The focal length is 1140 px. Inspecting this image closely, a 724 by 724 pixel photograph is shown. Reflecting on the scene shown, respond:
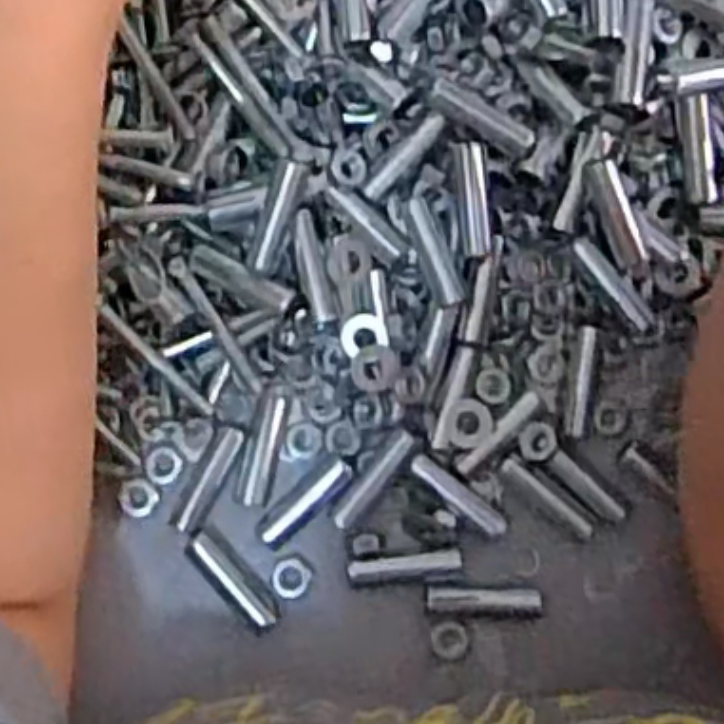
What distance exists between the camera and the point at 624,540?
405mm

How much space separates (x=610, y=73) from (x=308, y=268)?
4.87 inches

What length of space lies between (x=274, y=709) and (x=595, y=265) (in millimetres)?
181

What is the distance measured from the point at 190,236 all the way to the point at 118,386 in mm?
58

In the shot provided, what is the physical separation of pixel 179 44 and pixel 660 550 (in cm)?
24.1

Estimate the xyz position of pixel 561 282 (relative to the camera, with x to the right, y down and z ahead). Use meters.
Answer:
(0.071, -0.029, 0.402)

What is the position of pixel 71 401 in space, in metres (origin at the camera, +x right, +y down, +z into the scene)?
(-0.079, 0.011, 0.311)

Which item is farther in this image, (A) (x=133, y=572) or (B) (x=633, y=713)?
(A) (x=133, y=572)

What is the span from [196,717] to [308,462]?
0.100 m

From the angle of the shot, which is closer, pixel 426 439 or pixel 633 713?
pixel 633 713

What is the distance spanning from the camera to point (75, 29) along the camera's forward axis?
0.245m

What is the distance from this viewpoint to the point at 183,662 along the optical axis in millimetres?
392

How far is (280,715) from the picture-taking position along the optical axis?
1.083 ft

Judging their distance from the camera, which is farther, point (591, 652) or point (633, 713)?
point (591, 652)

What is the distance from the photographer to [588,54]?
38.7cm

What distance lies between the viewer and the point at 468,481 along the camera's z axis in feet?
1.301

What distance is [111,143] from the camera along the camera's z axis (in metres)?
0.383

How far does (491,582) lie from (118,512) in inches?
5.15

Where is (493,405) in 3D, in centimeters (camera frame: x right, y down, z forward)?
(4.6, 1.5, 40.3)

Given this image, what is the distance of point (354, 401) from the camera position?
1.314ft

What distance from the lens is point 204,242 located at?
15.53 inches
